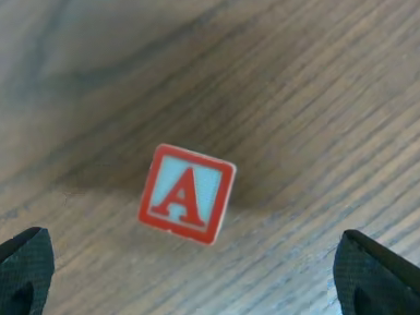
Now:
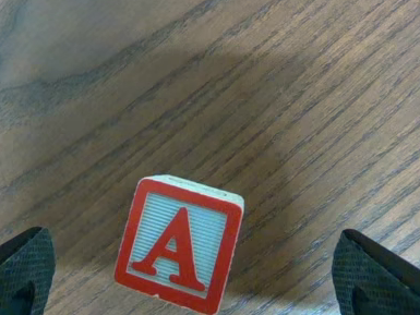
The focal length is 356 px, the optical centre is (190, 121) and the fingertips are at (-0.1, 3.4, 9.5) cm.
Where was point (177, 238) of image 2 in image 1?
[185, 189]
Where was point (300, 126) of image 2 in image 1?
[281, 112]
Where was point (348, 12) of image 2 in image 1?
[321, 22]
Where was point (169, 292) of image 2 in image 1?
[178, 228]
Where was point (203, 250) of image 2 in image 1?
[204, 198]
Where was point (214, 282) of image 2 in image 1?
[212, 221]
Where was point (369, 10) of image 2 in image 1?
[337, 21]
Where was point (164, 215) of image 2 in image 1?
[175, 172]
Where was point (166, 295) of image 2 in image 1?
[176, 230]
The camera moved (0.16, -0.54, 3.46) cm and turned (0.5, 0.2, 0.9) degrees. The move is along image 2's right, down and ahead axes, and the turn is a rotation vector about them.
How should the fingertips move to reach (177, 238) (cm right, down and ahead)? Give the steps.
Match in image 1: (185, 189)
Lens distortion: small
With the camera's turn undone = (185, 189) rotated by (-0.5, -0.2, -0.9) degrees = (185, 192)
Parallax in y = 192 - 238 = -46 px
Pixels from centre = 192 - 121 = 71 px
Depth = (focal length × move down - pixels from centre × move ahead) / parallax = (356 × (-0.54) - 71 × 3.46) / (-46) = (-192.24 - 245.66) / (-46) = -437.9 / (-46) = 9.5 cm
Right of the camera = (x - centre x) × depth / focal length = (177 - 190) × 9.5 / 356 = -0.3 cm
Down from the camera = (y - centre y) × depth / focal length = (238 - 121) × 9.5 / 356 = 3.1 cm
From the fingertips = (right, down, depth) - fingertips = (-0.3, 3.1, 9.5) - (-0.1, 3.4, 9.5) = (-0.2, -0.3, 0.0) cm
Between the fingers? yes
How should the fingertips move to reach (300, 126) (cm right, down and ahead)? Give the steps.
Match in image 1: (281, 112)
Lens distortion: small
With the camera's turn undone = (281, 112) rotated by (-0.5, -0.2, -0.9) degrees = (280, 114)
Parallax in x = 280 - 300 = -20 px
Pixels from centre = 280 - 190 = 90 px
Depth = (focal length × move right - pixels from centre × move ahead) / parallax = (356 × 0.16 - 90 × 3.46) / (-20) = (56.96 - 311.4) / (-20) = -254.44 / (-20) = 12.7 cm
Right of the camera = (x - centre x) × depth / focal length = (300 - 190) × 12.7 / 356 = 3.9 cm
Down from the camera = (y - centre y) × depth / focal length = (126 - 121) × 12.7 / 356 = 0.2 cm
From the fingertips = (right, down, depth) - fingertips = (3.9, 0.2, 12.7) - (-0.1, 3.4, 9.5) = (4.0, -3.2, 3.2) cm
Between the fingers? no
